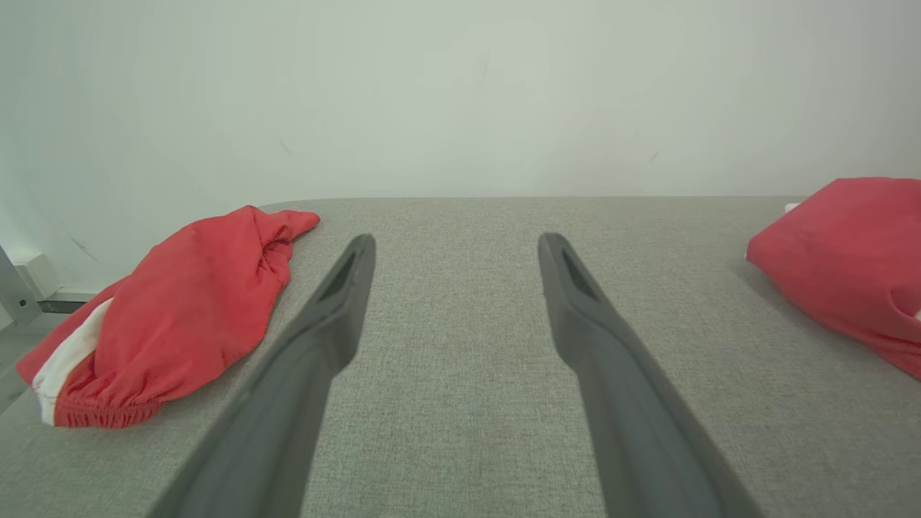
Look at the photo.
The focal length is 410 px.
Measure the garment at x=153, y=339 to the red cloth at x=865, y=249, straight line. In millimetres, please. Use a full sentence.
The garment at x=153, y=339 and the red cloth at x=865, y=249 are 433 millimetres apart.
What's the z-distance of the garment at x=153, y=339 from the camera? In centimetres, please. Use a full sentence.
In this image, the depth of the garment at x=153, y=339 is roughly 23.1 centimetres.
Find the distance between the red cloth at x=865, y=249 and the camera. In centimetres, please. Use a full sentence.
In this image, the depth of the red cloth at x=865, y=249 is roughly 24.3 centimetres.
